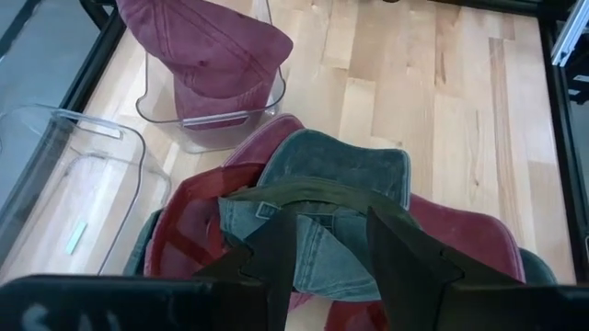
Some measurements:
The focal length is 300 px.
Projected onto the approach axis, the distance from the fingertips to the maroon hat @ (224, 51) comes to 26.0 cm.
The end effector points straight at the maroon hat @ (224, 51) after shifting 9.3 cm left and 6.6 cm up.
